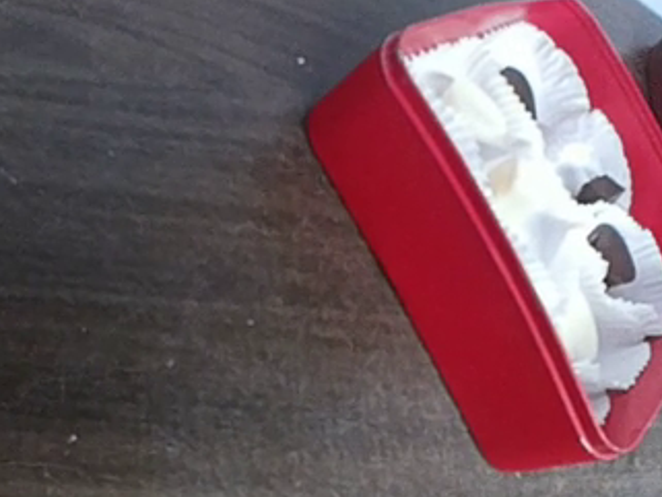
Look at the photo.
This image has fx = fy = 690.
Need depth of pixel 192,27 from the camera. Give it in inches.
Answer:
Looks like 10.6 inches.
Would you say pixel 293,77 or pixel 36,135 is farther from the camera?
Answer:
Pixel 293,77 lies farther out.
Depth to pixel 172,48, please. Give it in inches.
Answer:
Pixel 172,48 sits about 10.3 inches away.
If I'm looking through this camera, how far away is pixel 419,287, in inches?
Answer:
The camera is 10.7 inches from pixel 419,287.
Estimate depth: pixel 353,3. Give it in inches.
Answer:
Looks like 13.1 inches.
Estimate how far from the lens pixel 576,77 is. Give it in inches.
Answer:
That's 14.7 inches.
